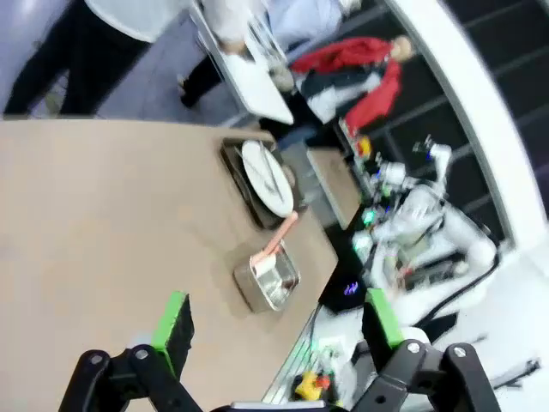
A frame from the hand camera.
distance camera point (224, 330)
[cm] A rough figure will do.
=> Around 53 centimetres
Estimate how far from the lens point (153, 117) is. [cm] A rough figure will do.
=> Around 195 centimetres
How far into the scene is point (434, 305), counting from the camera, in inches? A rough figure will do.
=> Around 34 inches
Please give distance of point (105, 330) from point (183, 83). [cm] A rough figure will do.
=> Around 247 centimetres
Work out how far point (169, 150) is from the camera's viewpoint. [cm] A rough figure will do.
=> Around 63 centimetres
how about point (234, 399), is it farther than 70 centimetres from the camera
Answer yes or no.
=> No
